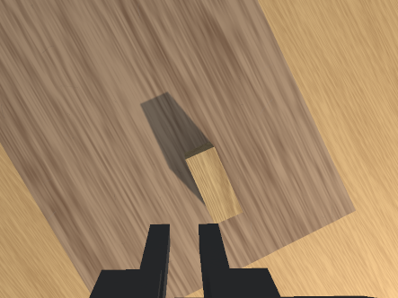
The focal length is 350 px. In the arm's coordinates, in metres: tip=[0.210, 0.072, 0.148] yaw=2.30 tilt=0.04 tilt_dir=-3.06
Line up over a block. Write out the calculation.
Block: at (213, 182)
Going straight down, the gripper lands at: (178, 152)
Error right in the image ≈ 0.034 m
Error up in the image ≈ -0.024 m
Image right, in the arm's axes = (cos(yaw), sin(yaw)) = (cos(2.30), sin(2.30)) = (-0.666, 0.746)
Image up, in the arm's axes = (-sin(yaw), cos(yaw)) = (-0.746, -0.666)
Move = error right * image right + error up * image up = 0.034 * (-0.666, 0.746) + (-0.024) * (-0.746, -0.666) = (-0.005, 0.041) m
New position = tip + move = (0.210, 0.072) + (-0.005, 0.041) = (0.205, 0.113) m
Length of the move = sqrt((-0.005)^2 + 0.041^2) = 0.041 m
Lined up to begin with (within 0.02 m)? 0.041 >= 0.02, so no
